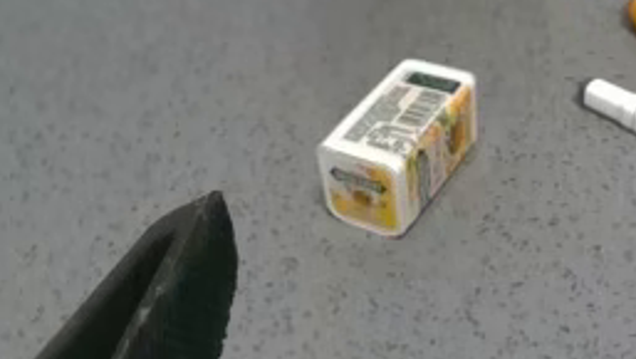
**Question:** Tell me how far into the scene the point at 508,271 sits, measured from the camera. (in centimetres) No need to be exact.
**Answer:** I'd say 33 cm.

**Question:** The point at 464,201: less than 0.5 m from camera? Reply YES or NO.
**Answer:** YES.

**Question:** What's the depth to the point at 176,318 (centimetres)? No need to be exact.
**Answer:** The depth is 10 cm.

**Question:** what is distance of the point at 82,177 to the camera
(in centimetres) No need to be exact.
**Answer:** Roughly 43 cm from the viewpoint.

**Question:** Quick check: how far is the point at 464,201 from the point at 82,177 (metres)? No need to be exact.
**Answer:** Somewhere around 0.19 m.

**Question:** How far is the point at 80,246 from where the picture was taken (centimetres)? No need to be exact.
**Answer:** Depth: 39 cm.

